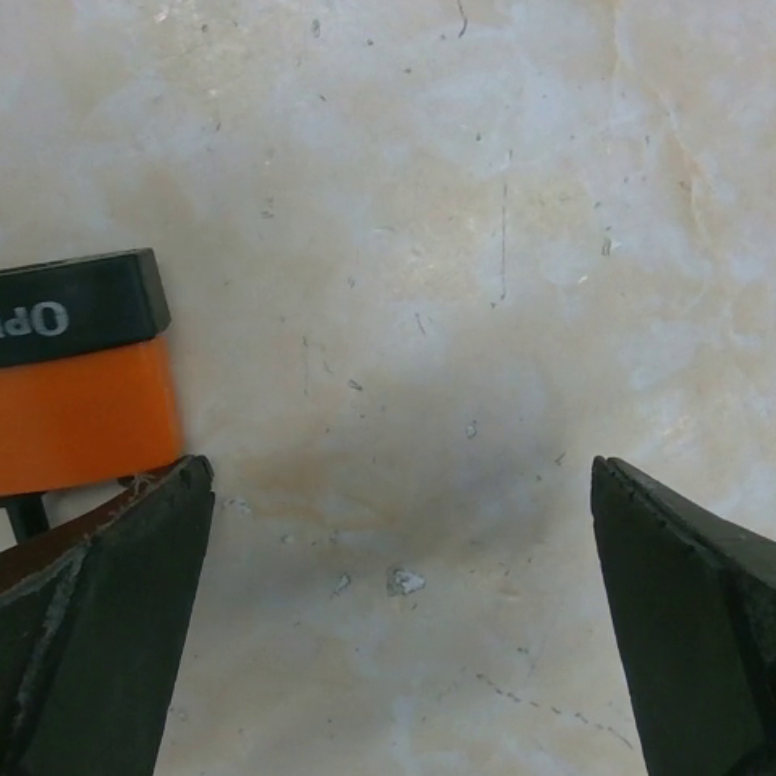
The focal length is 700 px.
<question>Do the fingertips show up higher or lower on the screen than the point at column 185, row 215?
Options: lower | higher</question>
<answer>lower</answer>
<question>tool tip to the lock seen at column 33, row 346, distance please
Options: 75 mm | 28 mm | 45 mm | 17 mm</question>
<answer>75 mm</answer>
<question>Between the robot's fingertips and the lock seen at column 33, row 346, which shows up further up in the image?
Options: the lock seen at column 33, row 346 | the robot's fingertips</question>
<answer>the lock seen at column 33, row 346</answer>
